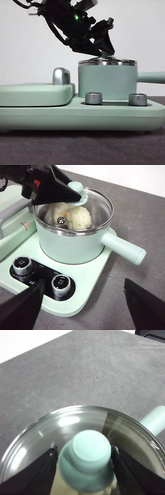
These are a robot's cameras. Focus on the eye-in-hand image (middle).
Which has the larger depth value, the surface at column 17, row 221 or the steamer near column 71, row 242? That would be the surface at column 17, row 221.
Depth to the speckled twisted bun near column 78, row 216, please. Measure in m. 0.309 m, roughly.
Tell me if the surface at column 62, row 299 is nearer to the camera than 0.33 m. yes
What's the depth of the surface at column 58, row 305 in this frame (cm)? Roughly 25.8 cm.
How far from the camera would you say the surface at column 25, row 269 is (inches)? About 11.2 in.
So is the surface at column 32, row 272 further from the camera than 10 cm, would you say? yes
